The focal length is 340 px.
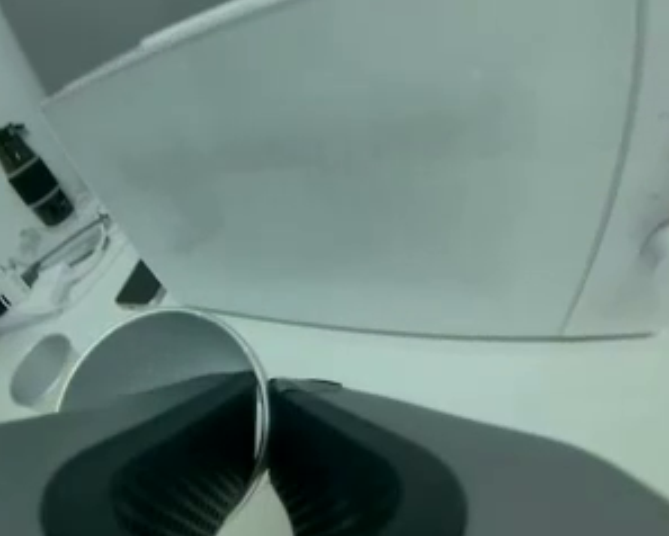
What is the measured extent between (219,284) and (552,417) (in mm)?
279

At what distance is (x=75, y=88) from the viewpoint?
15.7 cm

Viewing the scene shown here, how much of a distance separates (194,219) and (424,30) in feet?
0.627

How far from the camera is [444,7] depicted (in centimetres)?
10.3

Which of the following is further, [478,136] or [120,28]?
[120,28]

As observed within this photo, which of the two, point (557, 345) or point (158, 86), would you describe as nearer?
point (158, 86)

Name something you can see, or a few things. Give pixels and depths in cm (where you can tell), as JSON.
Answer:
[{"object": "white cup", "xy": [39, 368], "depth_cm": 25.0}, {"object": "held cup", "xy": [138, 363]}]

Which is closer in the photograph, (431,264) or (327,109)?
(327,109)

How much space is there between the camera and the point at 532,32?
0.340 feet

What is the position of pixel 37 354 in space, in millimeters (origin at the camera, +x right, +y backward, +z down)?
(-276, -250, 97)

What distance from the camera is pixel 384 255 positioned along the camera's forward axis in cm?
21.5

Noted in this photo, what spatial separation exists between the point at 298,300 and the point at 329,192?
4.75 inches

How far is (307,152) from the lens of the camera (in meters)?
0.167

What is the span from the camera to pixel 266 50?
5.02 inches

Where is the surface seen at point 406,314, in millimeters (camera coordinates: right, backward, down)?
(54, -259, 35)

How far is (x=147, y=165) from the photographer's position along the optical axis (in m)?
0.198

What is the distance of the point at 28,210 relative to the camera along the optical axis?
22.46 inches

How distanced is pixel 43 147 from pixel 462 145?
0.891 meters
